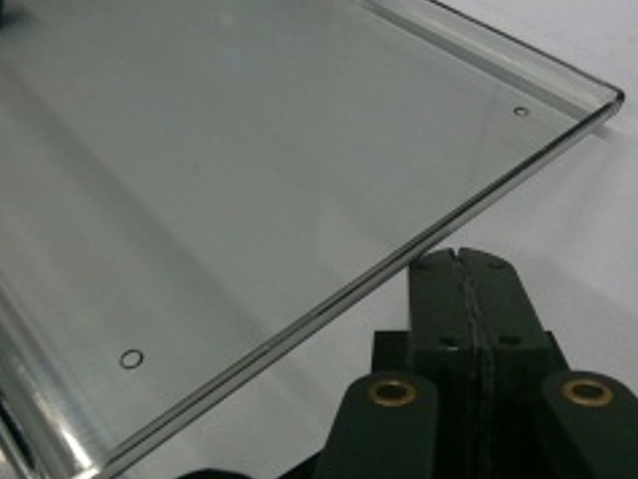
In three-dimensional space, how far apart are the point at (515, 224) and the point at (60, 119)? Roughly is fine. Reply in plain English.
Around 13 centimetres, point to point.
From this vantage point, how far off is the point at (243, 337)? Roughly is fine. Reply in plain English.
It's roughly 12 centimetres from the lens.
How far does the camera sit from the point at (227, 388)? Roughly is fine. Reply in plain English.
The depth is 12 centimetres.
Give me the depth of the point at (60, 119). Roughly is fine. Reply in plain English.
The point at (60, 119) sits about 18 centimetres away.
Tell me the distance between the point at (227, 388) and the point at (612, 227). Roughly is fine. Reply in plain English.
Close to 8 centimetres.
